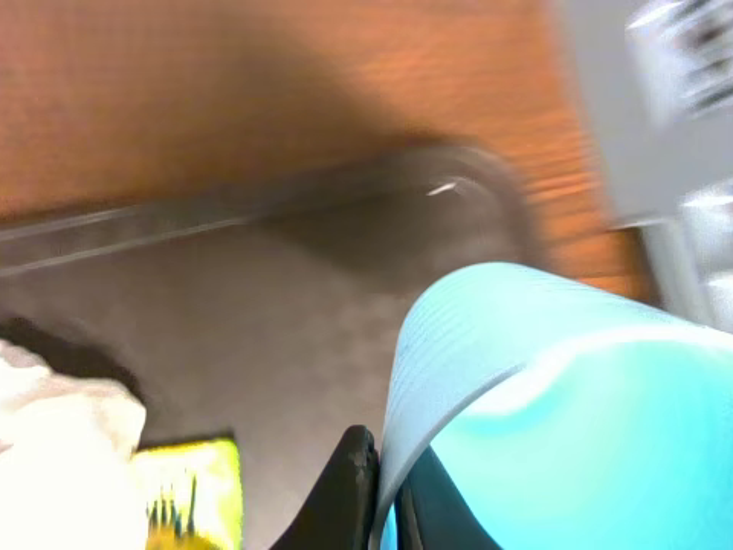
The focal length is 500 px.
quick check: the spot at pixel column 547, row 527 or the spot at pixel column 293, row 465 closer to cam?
the spot at pixel column 547, row 527
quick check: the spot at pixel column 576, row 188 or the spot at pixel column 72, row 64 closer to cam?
the spot at pixel column 72, row 64
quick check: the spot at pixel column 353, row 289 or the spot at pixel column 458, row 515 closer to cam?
the spot at pixel column 458, row 515
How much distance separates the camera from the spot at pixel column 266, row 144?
approx. 24.4 cm
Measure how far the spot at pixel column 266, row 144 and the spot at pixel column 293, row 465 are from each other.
approx. 15.1 cm
